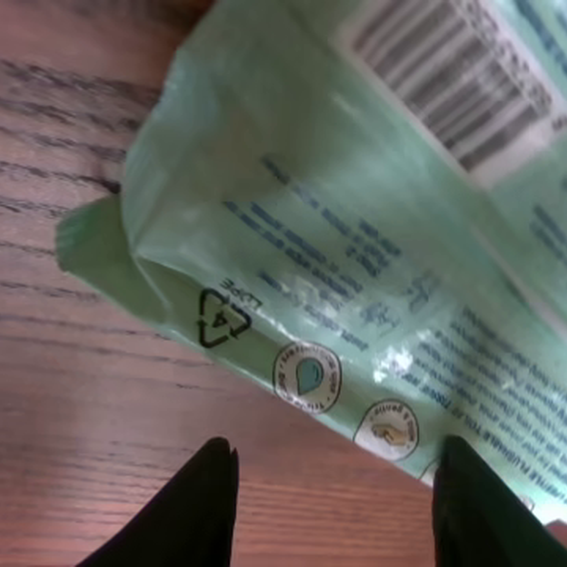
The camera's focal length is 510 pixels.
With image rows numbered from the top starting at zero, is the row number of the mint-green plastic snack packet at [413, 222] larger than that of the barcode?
Yes

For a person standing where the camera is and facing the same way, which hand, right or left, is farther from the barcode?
Left

